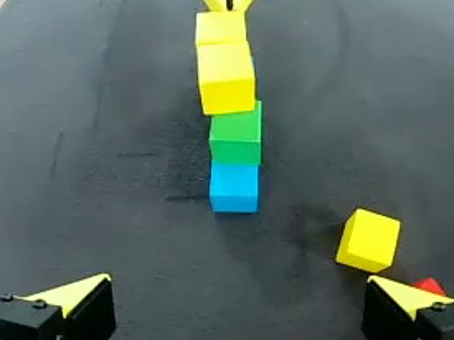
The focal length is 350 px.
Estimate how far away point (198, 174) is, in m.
0.257
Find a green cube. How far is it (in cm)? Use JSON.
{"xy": [233, 131], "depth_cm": 20.3}
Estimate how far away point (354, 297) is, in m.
0.209
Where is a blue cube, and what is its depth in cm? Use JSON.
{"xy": [233, 184], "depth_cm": 21.8}
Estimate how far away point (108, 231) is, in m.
0.236
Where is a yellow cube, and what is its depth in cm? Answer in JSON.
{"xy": [370, 236], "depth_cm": 20.0}
